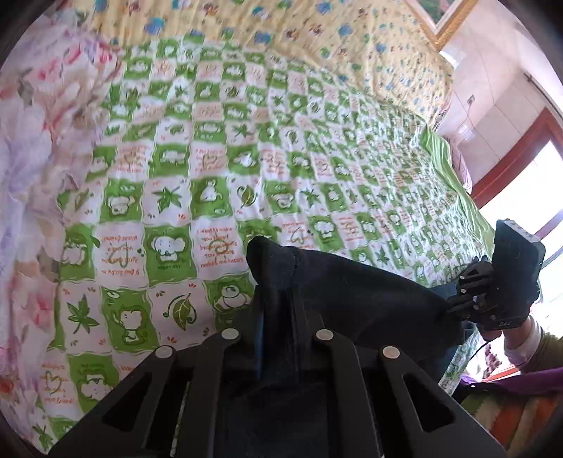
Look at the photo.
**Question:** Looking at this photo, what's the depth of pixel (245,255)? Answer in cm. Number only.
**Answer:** 17.9

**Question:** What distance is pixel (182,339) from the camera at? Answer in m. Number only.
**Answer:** 0.128

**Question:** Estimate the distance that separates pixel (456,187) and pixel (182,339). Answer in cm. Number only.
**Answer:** 97.3

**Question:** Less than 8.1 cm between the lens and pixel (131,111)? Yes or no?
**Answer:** No

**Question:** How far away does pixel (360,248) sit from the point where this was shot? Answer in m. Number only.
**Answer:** 0.249

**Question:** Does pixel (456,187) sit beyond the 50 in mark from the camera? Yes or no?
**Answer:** No

